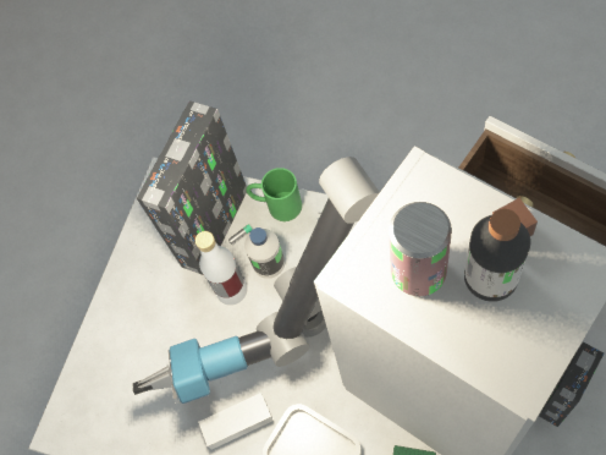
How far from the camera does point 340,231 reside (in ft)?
3.824

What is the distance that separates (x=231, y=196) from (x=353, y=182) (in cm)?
45.2

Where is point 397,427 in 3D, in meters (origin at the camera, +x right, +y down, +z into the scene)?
(0.161, 0.340, 1.362)

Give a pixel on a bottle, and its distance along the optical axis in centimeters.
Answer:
[220, 270], 135.8 centimeters

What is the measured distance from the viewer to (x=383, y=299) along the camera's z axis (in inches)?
36.88

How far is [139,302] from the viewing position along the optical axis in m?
1.516

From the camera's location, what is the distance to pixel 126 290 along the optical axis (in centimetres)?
153.0

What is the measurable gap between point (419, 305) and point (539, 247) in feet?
0.521

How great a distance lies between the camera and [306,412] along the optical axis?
1386 mm

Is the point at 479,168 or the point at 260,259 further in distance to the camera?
the point at 260,259

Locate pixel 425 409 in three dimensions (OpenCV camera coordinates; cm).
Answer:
(17.3, 25.5, 112.4)

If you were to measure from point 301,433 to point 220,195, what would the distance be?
17.63 inches

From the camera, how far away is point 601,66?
2.658 meters

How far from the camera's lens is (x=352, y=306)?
0.937 m

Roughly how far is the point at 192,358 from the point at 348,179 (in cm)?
42.6

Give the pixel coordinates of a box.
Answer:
(572, 384)

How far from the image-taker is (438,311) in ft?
3.027
